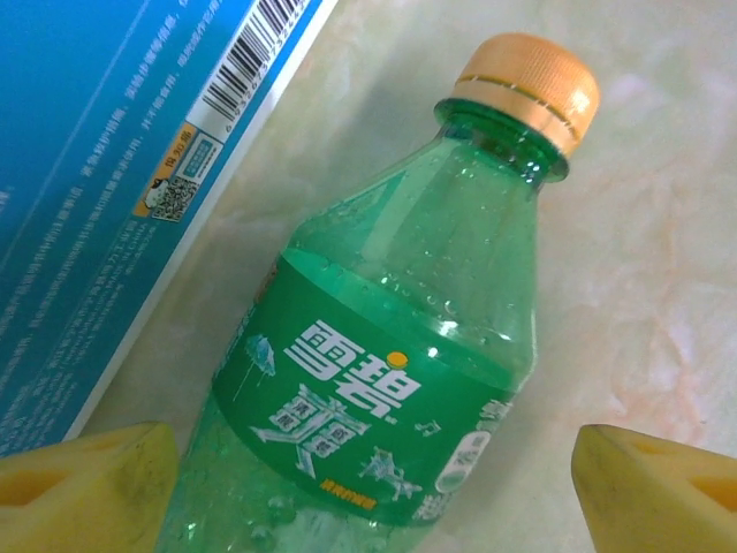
point-to-point distance the spot at pixel [628, 472]–the green Sprite bottle @ [380, 381]: 4 cm.
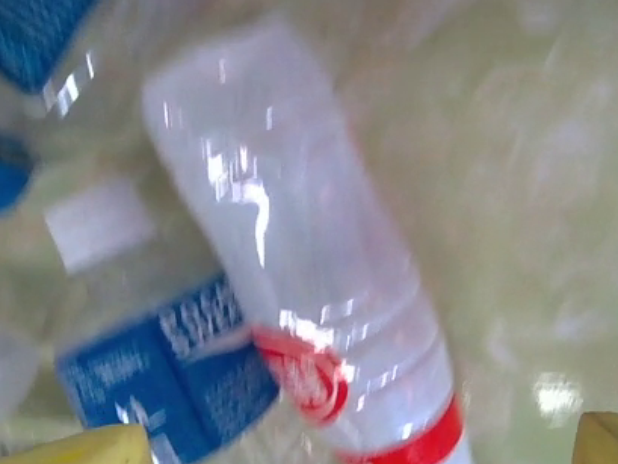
point-to-point distance the spot at pixel [331, 228]–the spot at pixel [517, 395]: 11 cm.
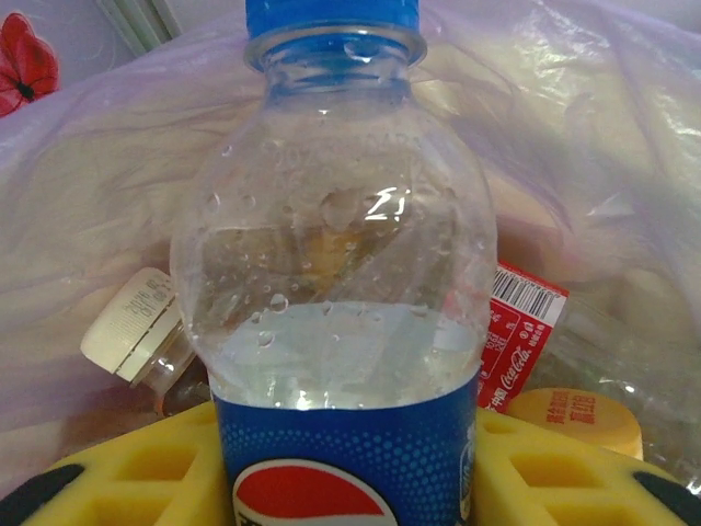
point-to-point distance the spot at pixel [524, 296]–the spot at pixel [111, 321]: 12 cm.
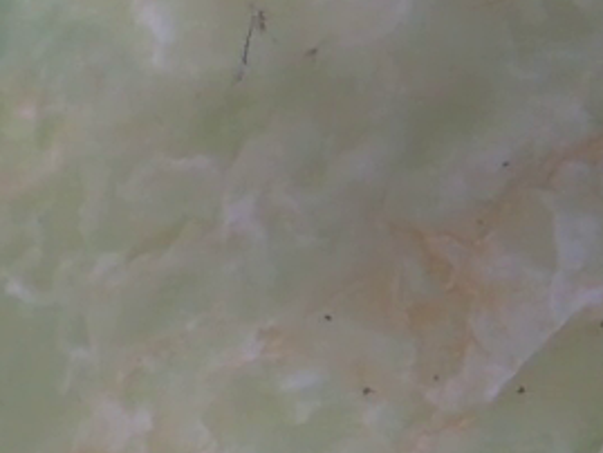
point-to-point distance the spot at pixel [10, 10]–the spot at pixel [379, 158]: 16 cm.
